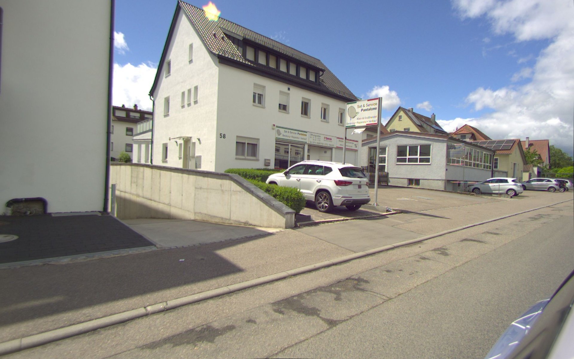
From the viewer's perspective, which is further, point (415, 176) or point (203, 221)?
point (415, 176)

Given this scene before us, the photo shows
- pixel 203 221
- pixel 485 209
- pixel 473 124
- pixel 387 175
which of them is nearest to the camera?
pixel 203 221

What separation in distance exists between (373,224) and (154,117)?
22401 mm

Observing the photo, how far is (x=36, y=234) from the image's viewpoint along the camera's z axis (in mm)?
5900

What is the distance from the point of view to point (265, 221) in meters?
8.02

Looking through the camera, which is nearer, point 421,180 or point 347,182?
point 347,182

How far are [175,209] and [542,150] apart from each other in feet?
281

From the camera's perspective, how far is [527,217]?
11280 millimetres

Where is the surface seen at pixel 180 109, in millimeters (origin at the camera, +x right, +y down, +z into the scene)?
(-7223, -4497, 20834)

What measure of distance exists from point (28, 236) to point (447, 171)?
2734 centimetres

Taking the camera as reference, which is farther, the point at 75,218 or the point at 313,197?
the point at 313,197

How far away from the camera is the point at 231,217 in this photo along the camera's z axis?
369 inches

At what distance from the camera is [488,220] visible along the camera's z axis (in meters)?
10.4

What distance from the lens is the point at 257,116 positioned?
18628 mm

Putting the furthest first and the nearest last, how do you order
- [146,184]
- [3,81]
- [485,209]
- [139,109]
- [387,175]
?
[139,109]
[387,175]
[146,184]
[485,209]
[3,81]

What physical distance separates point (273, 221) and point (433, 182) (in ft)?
75.2

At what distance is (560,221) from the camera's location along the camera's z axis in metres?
10.4

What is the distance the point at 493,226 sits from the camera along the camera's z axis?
9155 mm

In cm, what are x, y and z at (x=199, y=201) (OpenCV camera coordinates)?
(-313, 93, 1112)

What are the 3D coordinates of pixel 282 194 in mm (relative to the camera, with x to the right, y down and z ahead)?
(-15, 488, 8027)

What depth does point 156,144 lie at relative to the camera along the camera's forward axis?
24.5 meters

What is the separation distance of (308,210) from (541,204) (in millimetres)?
15783

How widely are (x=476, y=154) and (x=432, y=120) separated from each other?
27872 millimetres
